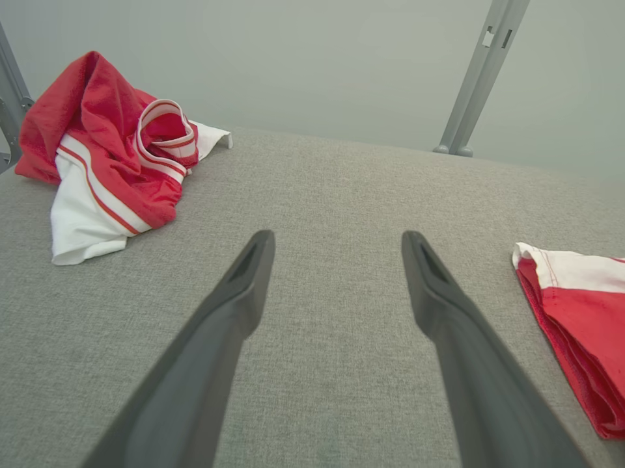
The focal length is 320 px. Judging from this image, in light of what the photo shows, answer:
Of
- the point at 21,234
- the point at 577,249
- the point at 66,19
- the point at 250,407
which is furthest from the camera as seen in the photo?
the point at 66,19

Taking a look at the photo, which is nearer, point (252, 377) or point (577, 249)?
point (252, 377)

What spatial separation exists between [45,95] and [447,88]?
645 mm

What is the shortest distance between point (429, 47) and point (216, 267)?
1.933ft

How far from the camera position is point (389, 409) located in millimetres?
178

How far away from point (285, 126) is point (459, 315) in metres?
0.677

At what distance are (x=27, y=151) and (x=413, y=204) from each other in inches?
13.55

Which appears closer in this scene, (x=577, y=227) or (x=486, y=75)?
(x=577, y=227)

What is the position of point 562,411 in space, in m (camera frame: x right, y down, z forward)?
(0.150, 0.107, 0.180)

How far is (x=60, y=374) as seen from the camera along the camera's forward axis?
17.7 centimetres

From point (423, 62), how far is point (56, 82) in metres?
0.586

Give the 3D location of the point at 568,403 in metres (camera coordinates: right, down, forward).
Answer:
(0.157, 0.104, 0.184)

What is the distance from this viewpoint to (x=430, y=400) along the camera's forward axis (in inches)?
7.17

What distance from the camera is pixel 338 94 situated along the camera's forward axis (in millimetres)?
644

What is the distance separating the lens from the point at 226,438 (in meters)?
0.164

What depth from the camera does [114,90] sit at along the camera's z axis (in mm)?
242

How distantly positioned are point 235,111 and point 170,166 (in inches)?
17.53

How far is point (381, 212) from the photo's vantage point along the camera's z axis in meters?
0.295

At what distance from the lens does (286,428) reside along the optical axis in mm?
169

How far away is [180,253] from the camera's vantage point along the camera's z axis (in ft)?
0.791

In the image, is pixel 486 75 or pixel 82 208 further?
pixel 486 75

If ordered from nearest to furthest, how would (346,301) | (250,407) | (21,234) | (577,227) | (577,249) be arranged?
1. (250,407)
2. (346,301)
3. (21,234)
4. (577,249)
5. (577,227)

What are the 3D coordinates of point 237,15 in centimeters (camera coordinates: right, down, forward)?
(-13.6, -39.5, 55.9)
